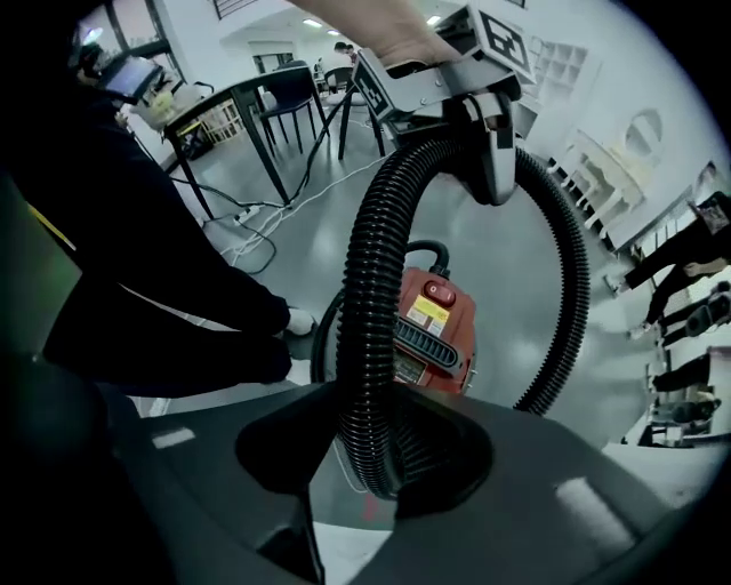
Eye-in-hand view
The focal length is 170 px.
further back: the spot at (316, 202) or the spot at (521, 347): The spot at (316, 202).
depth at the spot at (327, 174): 109 cm.
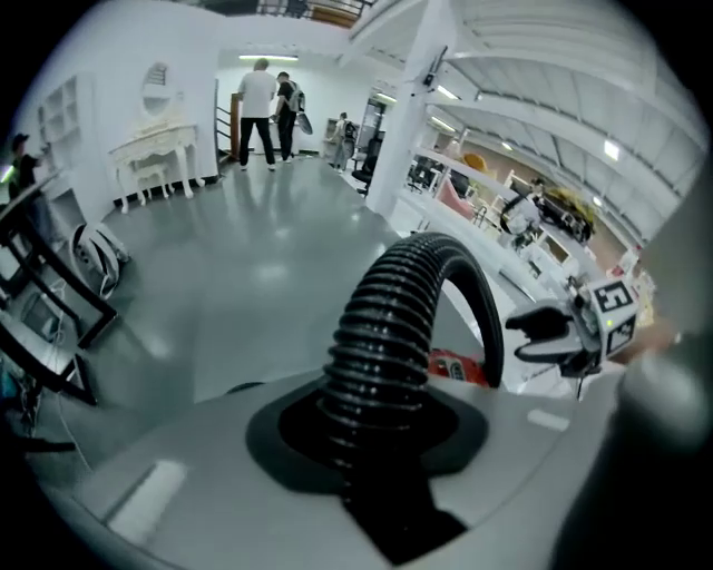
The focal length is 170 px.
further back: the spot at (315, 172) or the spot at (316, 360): The spot at (315, 172).
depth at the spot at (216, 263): 80 cm.
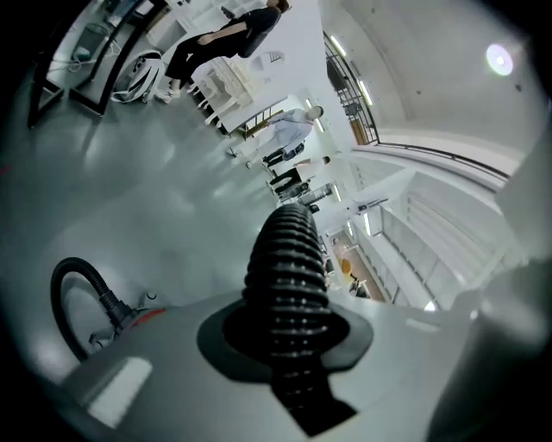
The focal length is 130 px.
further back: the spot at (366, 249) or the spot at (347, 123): The spot at (347, 123).
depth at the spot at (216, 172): 135 cm.
